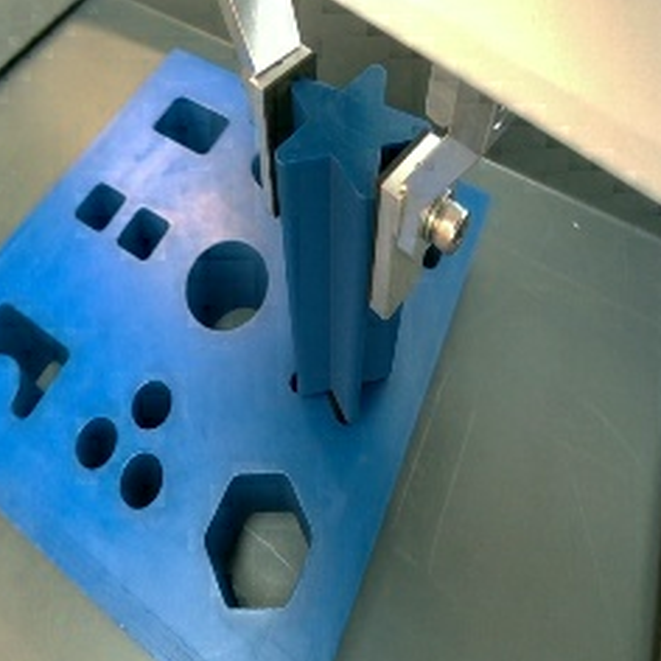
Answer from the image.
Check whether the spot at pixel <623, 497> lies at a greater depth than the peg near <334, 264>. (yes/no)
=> yes
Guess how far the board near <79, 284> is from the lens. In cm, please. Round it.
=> 22 centimeters
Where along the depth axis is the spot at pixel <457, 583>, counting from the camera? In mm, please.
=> 216 millimeters
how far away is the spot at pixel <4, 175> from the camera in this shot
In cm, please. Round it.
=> 32 centimeters
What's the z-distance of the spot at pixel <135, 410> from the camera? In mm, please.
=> 200 millimeters
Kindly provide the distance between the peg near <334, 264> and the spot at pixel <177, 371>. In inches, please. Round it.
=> 4 inches
